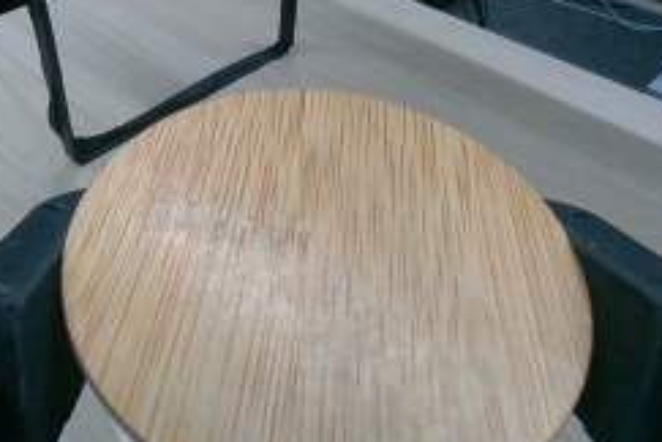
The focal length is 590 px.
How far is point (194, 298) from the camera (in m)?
0.072
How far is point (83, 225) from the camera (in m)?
0.079
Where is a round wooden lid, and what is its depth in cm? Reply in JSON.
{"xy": [322, 290], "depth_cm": 7.3}
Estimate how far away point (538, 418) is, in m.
0.063
